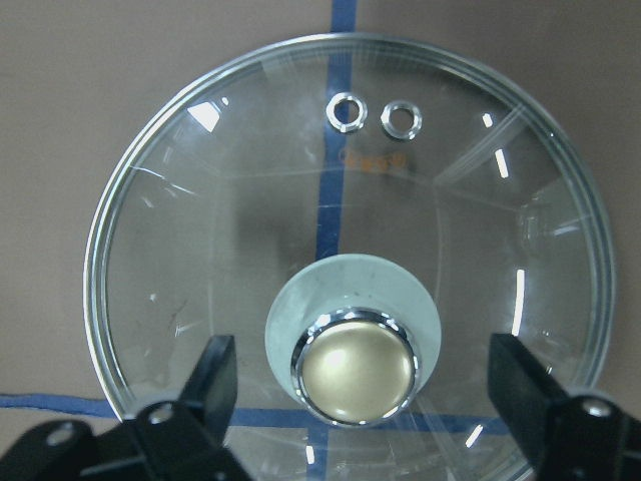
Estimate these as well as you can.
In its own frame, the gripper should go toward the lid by 1.5 cm left and 6.8 cm up.
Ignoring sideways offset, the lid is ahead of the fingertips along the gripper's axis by 7.0 cm.
